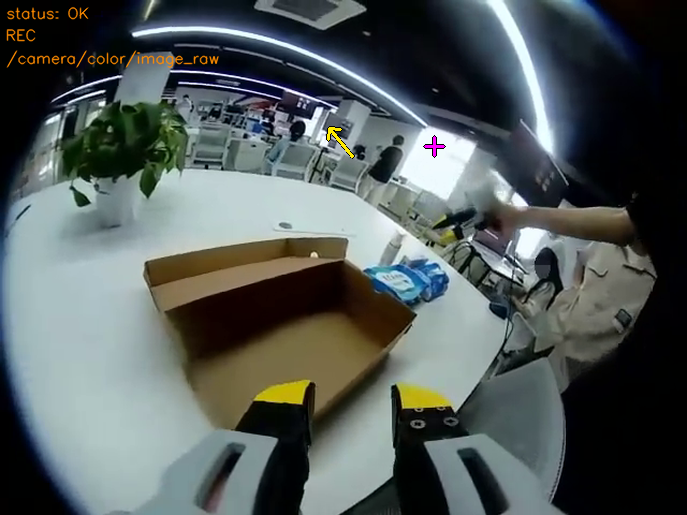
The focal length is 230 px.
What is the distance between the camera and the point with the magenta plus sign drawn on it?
Roughly 164 inches.

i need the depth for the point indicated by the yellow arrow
Roughly 116 inches.

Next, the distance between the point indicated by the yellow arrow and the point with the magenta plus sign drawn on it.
Roughly 101 inches.

